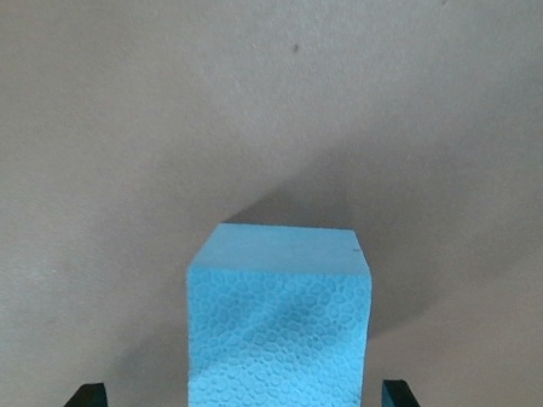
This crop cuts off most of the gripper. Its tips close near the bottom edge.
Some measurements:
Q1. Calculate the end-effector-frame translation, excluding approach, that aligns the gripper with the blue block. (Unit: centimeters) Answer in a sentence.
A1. The offset is 1.1 centimeters right and 4.0 centimeters up.

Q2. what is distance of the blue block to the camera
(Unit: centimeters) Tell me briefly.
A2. Depth: 14.2 centimeters.

